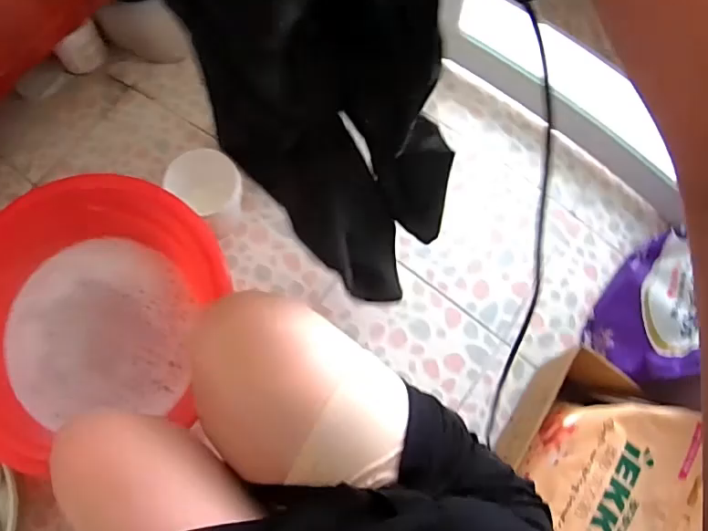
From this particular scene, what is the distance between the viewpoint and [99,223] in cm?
78.6

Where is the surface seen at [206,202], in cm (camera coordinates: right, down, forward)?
(-25.4, -11.0, 93.8)

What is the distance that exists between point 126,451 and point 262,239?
586 millimetres

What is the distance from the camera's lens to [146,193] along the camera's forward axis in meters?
0.789

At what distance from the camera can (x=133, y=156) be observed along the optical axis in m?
1.073

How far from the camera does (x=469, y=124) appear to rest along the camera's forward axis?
43.87 inches

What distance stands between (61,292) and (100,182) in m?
0.245

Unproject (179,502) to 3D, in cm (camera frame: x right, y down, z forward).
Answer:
(-13.8, 20.5, 43.3)

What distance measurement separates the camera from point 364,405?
0.488m

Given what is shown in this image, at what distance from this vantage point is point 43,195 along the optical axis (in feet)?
2.496

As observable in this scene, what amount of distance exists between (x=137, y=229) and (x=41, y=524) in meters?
0.533

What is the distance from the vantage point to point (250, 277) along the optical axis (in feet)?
3.239

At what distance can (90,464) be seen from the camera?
1.479 ft

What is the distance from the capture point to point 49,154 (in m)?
1.044

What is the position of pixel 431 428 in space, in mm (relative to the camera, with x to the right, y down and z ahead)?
(78, 145, 499)
